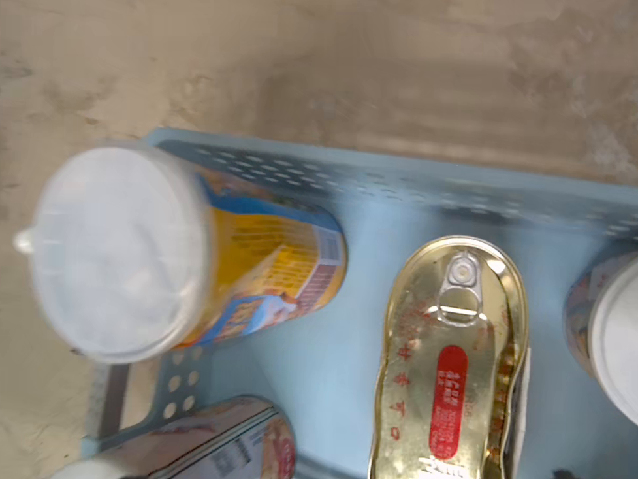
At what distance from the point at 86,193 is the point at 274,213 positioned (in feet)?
0.218

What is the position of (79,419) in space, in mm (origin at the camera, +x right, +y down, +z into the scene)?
(-176, 125, 336)

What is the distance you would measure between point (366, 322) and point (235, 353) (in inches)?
3.55

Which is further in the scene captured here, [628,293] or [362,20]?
[362,20]

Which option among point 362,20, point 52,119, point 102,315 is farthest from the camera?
point 52,119

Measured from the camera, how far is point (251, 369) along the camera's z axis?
0.284 metres

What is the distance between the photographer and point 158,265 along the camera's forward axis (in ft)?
0.464

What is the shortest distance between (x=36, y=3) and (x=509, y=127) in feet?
1.273

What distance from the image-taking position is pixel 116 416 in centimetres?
22.7

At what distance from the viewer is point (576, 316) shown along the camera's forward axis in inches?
7.51

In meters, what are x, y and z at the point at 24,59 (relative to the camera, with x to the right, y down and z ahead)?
(-0.241, -0.137, 0.387)

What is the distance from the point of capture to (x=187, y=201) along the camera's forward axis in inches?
5.41

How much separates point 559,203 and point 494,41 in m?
0.119

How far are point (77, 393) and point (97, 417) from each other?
14.1 cm

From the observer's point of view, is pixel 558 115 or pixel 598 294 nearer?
pixel 598 294

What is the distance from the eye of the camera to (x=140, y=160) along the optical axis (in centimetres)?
14.1

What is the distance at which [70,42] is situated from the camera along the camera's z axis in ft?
1.214

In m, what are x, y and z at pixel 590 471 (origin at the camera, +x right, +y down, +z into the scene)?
(0.142, 0.113, 0.216)

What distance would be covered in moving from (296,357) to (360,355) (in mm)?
41

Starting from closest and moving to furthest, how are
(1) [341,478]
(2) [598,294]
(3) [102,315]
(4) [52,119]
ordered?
(3) [102,315] → (2) [598,294] → (1) [341,478] → (4) [52,119]

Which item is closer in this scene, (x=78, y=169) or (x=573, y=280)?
(x=78, y=169)

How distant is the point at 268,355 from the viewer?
0.281 meters

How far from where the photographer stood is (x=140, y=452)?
18.4 centimetres
